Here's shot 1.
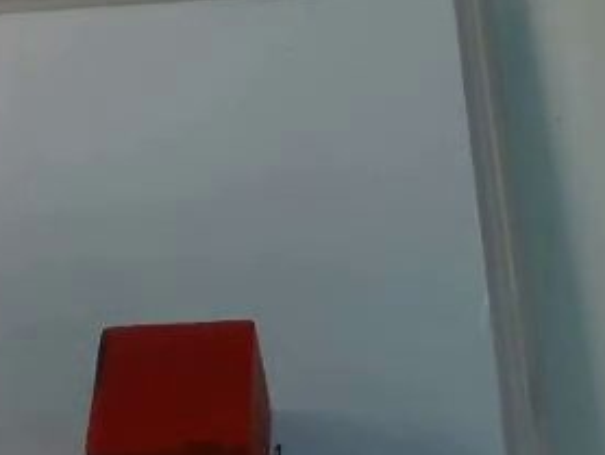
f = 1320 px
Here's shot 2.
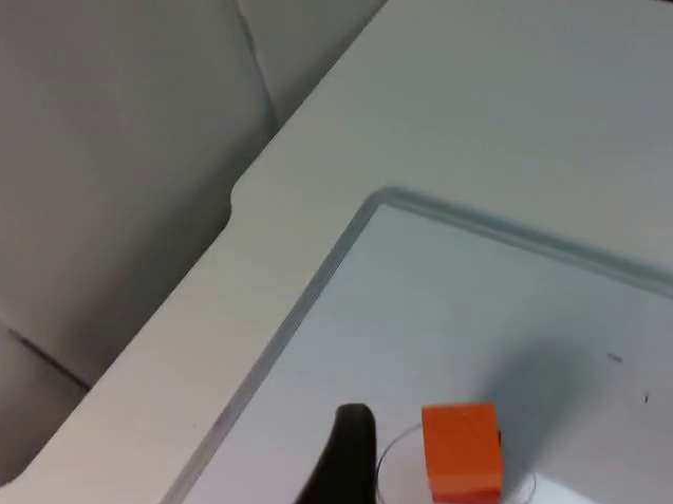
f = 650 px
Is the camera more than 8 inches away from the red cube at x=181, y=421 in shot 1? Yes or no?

Yes

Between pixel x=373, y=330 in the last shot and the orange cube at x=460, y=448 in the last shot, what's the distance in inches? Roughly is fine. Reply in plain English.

Around 8 inches.

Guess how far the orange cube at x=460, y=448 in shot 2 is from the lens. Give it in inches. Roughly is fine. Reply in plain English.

Somewhere near 17 inches.

